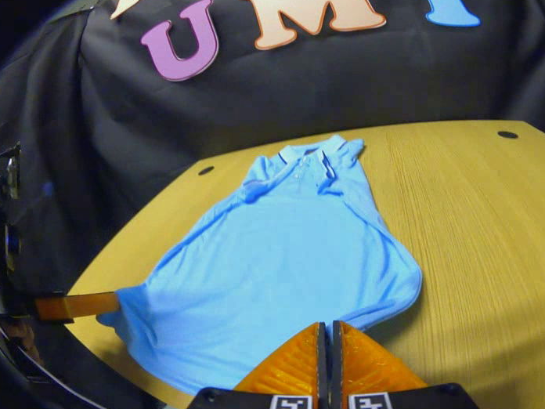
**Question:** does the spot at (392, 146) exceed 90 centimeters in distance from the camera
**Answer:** nope

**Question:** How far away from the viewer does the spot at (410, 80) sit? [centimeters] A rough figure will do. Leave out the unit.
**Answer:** 52

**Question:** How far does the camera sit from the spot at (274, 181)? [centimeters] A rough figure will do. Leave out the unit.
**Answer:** 48

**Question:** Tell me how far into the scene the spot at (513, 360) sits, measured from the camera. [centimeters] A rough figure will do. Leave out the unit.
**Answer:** 8

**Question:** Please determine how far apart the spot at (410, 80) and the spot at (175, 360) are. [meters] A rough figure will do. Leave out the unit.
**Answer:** 0.80

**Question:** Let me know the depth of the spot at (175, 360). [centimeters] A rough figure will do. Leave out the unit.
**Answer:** 21

